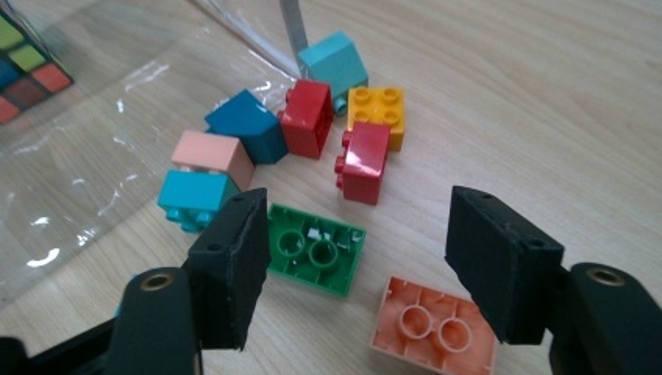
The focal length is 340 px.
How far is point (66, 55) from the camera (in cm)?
25.6
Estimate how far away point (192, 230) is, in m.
0.178
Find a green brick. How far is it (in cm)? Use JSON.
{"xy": [316, 244], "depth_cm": 15.5}
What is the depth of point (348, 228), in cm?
15.7
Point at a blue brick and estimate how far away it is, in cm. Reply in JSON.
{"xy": [242, 121], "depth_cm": 17.9}
